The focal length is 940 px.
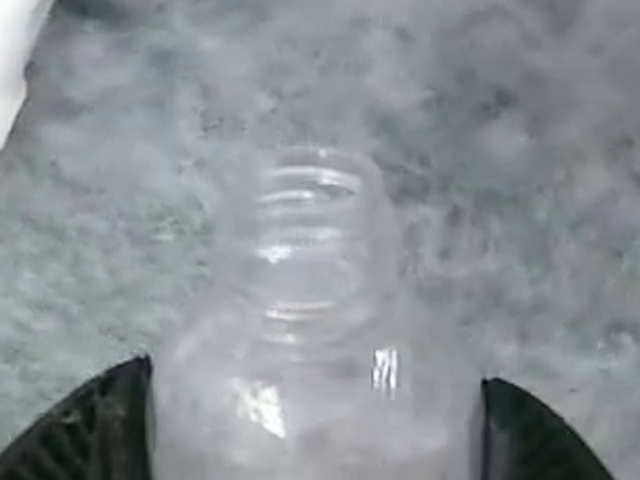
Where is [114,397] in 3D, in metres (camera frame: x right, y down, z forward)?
(-0.027, 0.020, 0.122)

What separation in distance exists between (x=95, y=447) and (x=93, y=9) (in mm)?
75

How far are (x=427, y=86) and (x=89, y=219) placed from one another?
6.6 centimetres

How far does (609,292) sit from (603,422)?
31 millimetres

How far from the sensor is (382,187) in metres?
0.165

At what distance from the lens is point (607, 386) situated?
184 millimetres

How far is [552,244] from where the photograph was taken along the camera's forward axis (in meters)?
0.169

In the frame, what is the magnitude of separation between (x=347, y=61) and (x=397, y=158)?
19mm

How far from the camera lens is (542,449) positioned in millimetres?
117

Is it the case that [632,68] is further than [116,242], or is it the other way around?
[116,242]

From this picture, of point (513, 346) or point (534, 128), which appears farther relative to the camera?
point (513, 346)

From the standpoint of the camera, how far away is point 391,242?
0.171 meters

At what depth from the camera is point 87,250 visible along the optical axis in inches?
6.92

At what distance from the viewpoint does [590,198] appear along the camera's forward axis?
164 millimetres

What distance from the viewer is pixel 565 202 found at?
16.5 cm

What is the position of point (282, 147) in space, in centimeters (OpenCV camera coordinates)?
(-0.7, -1.6, 16.3)

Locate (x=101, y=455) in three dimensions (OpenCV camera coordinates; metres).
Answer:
(-0.026, 0.026, 0.112)

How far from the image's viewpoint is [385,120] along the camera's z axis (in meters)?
0.160

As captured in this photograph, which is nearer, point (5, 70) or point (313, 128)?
point (5, 70)

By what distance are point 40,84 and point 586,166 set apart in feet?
0.307

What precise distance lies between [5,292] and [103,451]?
0.256 feet
